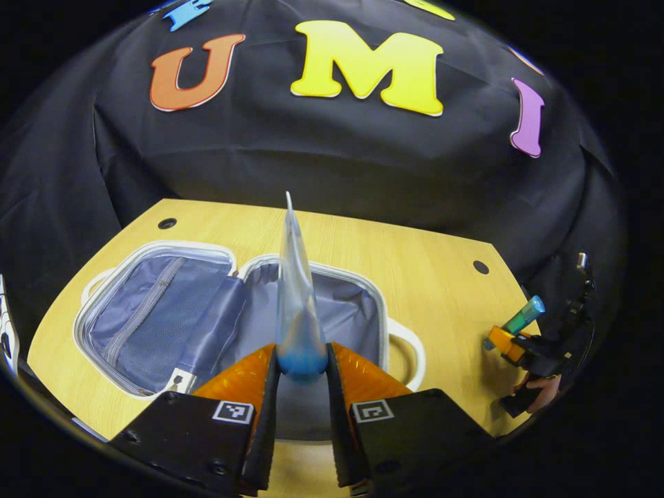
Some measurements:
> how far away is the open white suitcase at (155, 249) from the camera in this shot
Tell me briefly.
The z-distance from the camera to the open white suitcase at (155, 249) is 287 mm.
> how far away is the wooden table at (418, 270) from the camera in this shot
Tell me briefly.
The z-distance from the camera to the wooden table at (418, 270) is 444 mm.
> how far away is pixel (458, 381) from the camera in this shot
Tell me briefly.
The z-distance from the camera to pixel (458, 381) is 239 mm.
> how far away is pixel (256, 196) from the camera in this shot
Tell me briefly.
The z-distance from the camera to pixel (256, 196) is 532 mm.
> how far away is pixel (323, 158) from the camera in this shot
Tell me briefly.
The z-distance from the camera to pixel (323, 158) is 455 mm.
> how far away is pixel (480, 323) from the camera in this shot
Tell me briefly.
The z-distance from the camera to pixel (480, 323) is 339 mm.
